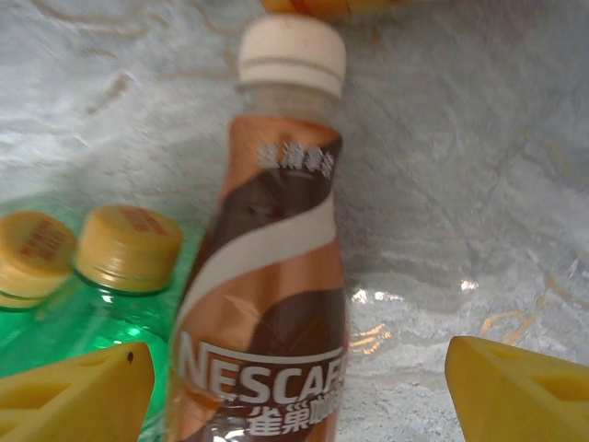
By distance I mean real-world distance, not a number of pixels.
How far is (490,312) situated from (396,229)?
4.6cm

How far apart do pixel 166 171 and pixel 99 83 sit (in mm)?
44

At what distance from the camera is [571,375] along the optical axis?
0.230 ft

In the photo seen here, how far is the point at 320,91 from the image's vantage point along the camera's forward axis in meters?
0.10

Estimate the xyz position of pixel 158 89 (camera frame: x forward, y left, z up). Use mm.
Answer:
(137, 53, 51)

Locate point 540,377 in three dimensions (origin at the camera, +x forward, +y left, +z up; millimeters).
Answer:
(70, -48, -30)

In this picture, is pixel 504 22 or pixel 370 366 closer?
pixel 504 22

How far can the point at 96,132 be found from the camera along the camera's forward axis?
0.15m

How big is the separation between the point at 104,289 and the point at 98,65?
3.51 inches

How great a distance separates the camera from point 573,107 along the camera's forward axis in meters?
0.11

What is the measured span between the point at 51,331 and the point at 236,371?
7.0 cm

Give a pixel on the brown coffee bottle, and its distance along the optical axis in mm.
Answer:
[277,277], 92 mm

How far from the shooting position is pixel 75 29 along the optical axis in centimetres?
13.9

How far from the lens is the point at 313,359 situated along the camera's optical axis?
0.09 metres

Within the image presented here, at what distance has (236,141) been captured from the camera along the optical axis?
0.330 feet

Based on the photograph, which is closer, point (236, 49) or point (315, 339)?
point (315, 339)

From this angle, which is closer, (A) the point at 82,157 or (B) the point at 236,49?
(B) the point at 236,49

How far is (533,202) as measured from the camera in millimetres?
121
